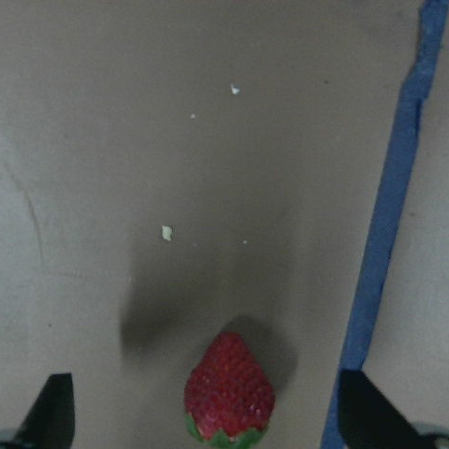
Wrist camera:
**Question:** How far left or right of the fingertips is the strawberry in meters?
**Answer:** Roughly 0.007 m right.

